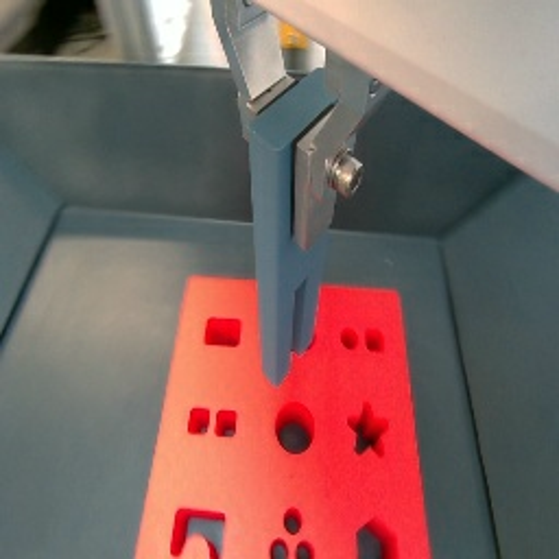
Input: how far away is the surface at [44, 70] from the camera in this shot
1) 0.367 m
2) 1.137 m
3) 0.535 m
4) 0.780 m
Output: 1) 0.367 m
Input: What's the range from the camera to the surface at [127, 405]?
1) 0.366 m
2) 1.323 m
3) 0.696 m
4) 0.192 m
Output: 1) 0.366 m
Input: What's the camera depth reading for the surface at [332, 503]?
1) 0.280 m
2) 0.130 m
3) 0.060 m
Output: 1) 0.280 m
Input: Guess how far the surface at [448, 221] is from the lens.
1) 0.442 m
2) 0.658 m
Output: 1) 0.442 m
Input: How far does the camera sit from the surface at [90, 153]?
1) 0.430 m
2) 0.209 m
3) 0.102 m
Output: 1) 0.430 m
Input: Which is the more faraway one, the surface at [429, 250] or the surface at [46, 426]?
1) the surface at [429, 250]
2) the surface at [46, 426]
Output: 1) the surface at [429, 250]
